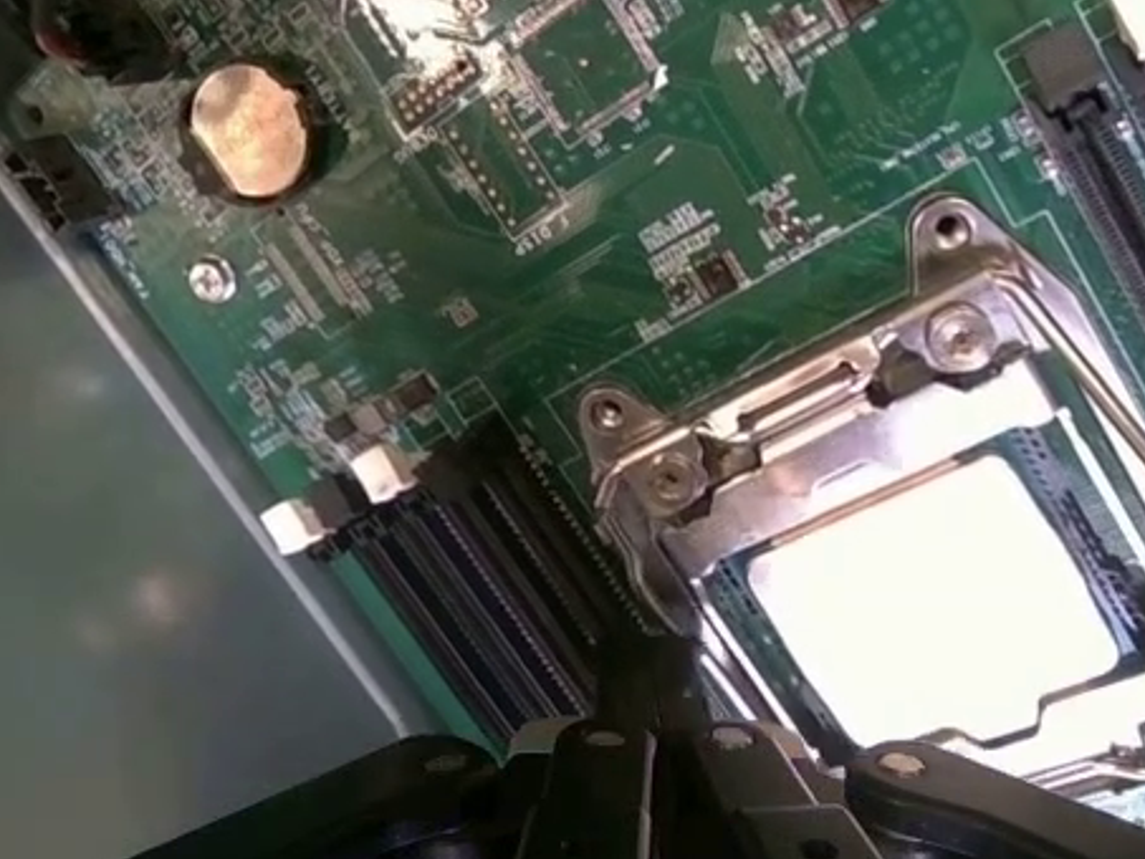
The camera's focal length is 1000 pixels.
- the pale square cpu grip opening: 42 mm
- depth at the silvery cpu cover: 140 mm
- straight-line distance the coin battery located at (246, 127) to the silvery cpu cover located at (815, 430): 95 mm
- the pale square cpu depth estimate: 142 mm
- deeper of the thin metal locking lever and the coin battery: the coin battery
